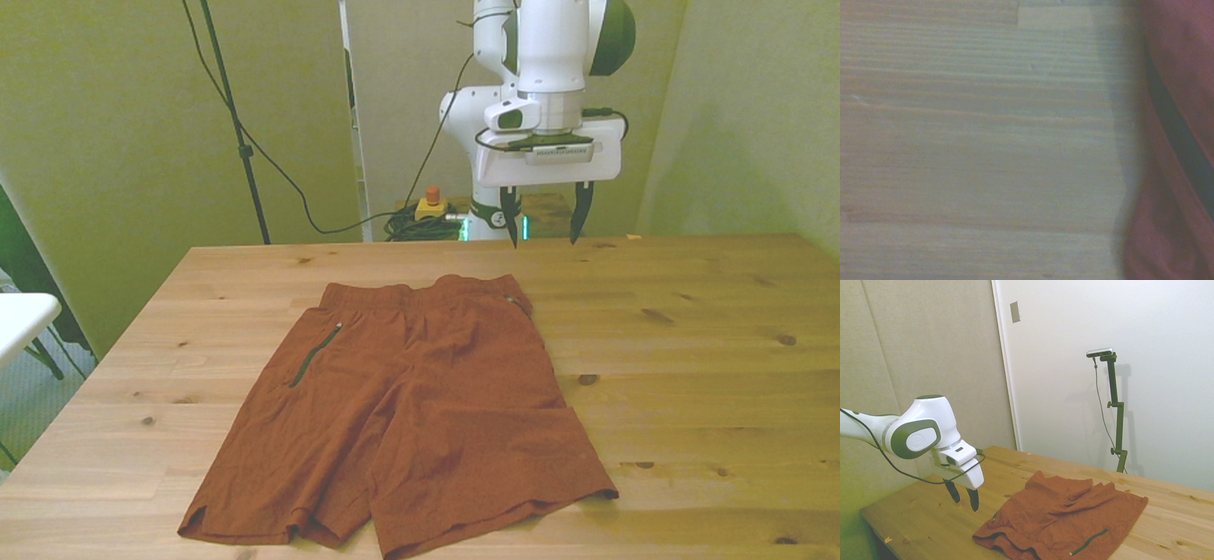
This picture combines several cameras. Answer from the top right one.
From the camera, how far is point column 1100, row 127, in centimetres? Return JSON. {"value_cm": 25}
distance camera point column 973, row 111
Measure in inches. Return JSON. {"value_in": 10}
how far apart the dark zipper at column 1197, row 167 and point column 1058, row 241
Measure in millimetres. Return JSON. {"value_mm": 66}
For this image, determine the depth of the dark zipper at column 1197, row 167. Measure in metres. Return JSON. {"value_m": 0.23}
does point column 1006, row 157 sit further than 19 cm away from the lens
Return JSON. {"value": true}
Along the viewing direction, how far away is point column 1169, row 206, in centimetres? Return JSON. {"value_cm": 23}
